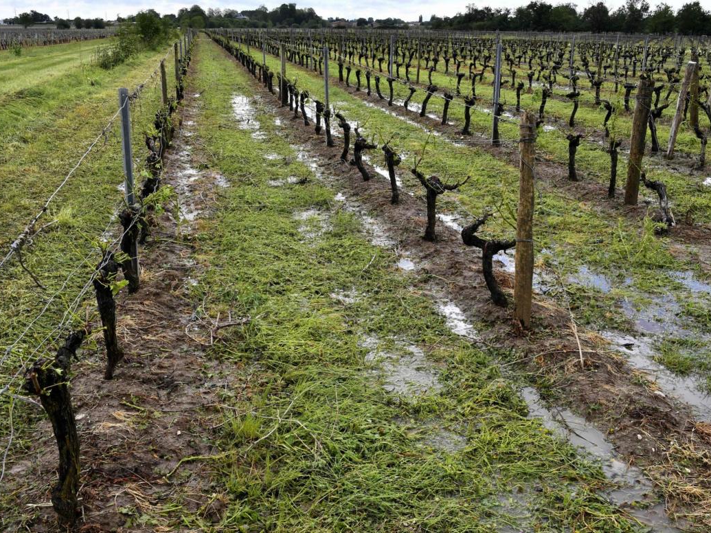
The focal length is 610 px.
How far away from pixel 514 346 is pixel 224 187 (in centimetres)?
622

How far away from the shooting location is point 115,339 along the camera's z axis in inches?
184

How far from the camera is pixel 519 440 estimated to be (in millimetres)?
3994

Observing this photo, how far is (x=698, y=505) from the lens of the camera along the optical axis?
3.46 m

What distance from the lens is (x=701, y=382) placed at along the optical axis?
4.68m

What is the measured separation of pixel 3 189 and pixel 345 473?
8055 millimetres

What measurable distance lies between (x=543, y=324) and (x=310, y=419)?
2.39 metres

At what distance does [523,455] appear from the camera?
3.88 meters

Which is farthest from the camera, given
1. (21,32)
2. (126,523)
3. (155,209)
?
(21,32)

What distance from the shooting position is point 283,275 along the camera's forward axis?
21.5 feet

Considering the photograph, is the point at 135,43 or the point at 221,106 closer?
the point at 221,106

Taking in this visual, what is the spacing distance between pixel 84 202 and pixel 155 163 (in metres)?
1.55

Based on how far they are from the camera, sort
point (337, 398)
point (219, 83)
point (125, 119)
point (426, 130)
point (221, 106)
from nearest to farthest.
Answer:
point (337, 398), point (125, 119), point (426, 130), point (221, 106), point (219, 83)

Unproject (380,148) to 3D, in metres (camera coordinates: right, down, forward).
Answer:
(0.51, -2.43, 12.46)

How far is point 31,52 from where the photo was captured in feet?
152

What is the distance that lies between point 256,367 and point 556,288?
3209mm

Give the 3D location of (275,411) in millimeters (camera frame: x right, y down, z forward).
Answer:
(-568, 1024, 4325)

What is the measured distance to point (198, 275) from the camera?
21.8ft

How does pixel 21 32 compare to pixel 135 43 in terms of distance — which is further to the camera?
pixel 21 32

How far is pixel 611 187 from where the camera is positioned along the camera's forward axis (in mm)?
8936

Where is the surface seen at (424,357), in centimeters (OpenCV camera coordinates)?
(58, 76, 508)

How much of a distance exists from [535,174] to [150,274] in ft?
22.4
